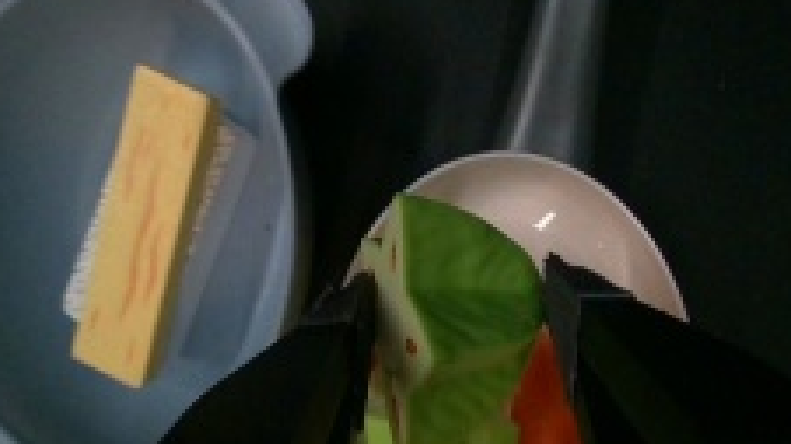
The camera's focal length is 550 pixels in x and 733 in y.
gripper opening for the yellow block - 2.7 cm
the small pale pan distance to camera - 17.4 cm
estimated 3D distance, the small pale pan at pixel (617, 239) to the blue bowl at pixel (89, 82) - 17.9 cm
